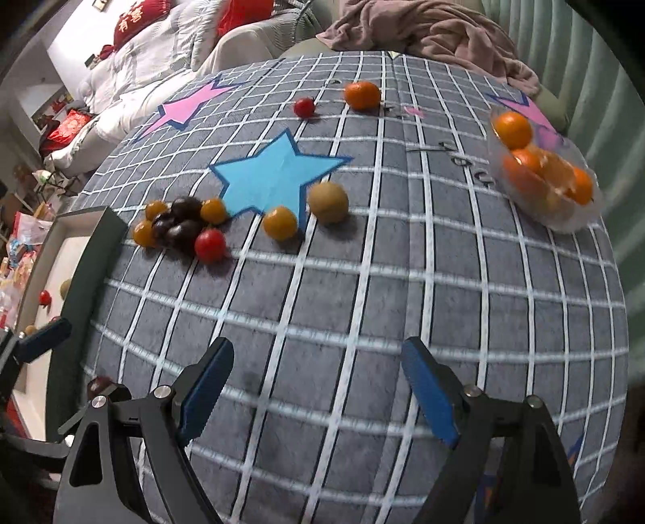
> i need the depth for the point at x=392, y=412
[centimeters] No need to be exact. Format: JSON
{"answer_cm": 11}
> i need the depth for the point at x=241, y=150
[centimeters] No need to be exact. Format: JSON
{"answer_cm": 21}
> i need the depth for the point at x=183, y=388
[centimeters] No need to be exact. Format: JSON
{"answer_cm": 7}
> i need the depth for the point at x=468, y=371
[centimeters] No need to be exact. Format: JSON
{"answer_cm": 11}
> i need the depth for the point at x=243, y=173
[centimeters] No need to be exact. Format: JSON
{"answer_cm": 19}
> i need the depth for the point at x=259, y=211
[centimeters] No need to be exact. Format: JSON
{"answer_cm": 17}
